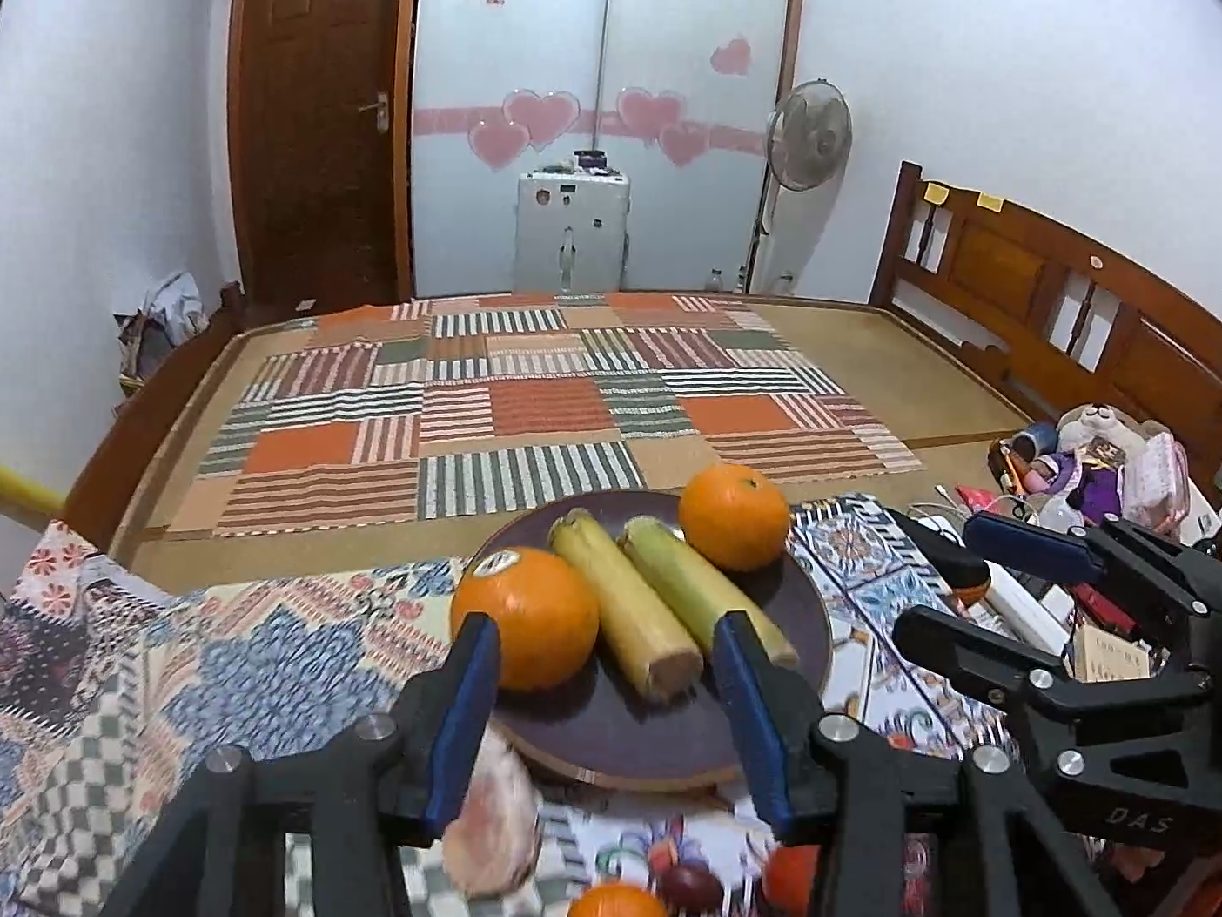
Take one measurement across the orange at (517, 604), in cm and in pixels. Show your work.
Actual size ≈ 6.4 cm
Endpoints: (478, 561), (577, 671)
Size in pixels = sqrt((577 - 478)^2 + (671 - 561)^2) = 148 px
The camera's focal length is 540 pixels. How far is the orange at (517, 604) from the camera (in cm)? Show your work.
Depth = focal length * actual size / size in pixels = 540 * 6.4 / 148 = 23.4 cm
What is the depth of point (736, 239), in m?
2.111
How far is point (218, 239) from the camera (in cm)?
189.6
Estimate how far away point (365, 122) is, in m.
1.843
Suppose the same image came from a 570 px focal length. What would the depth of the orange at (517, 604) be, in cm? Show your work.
Depth = focal length * actual size / size in pixels = 570 * 6.4 / 148 = 24.6 cm
